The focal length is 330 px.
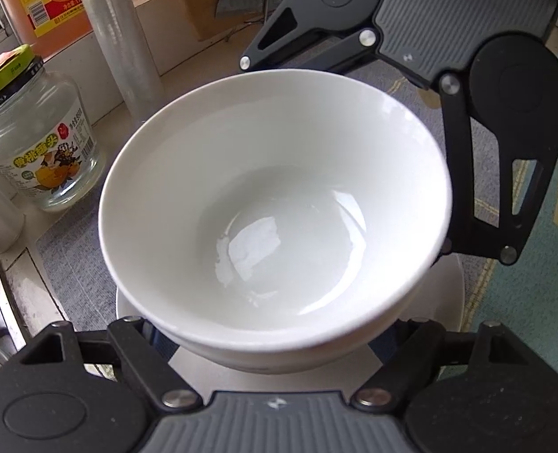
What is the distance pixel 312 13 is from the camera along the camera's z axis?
12.4 cm

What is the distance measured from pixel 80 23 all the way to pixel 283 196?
13.34 inches

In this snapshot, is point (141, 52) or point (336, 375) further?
point (141, 52)

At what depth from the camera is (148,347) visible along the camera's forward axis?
3.22 inches

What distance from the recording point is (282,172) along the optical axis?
0.474ft

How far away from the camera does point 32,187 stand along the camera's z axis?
23.7 centimetres

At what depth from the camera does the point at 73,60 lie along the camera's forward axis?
0.288 meters

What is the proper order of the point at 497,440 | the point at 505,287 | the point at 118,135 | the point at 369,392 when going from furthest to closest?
the point at 118,135
the point at 505,287
the point at 369,392
the point at 497,440

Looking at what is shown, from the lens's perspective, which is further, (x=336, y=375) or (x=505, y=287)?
(x=505, y=287)

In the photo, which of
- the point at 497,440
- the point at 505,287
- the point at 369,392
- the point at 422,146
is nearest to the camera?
the point at 497,440

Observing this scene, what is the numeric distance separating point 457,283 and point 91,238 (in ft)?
0.873

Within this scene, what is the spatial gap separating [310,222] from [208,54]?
15.02 inches

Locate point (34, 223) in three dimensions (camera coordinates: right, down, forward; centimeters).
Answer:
(-24.8, -0.3, 26.9)

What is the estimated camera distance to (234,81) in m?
0.125

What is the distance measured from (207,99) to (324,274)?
3.30 inches

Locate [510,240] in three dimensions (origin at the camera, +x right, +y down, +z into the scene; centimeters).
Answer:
(8.7, 0.6, 10.3)

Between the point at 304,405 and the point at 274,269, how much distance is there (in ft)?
0.242

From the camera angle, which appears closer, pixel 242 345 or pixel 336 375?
pixel 242 345

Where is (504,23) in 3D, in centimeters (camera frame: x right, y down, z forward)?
(8.0, -7.1, 7.9)

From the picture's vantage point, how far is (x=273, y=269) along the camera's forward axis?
129 millimetres

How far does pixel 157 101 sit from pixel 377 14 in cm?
28.6

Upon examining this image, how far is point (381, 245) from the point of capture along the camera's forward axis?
11.8cm

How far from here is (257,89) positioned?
0.128 meters
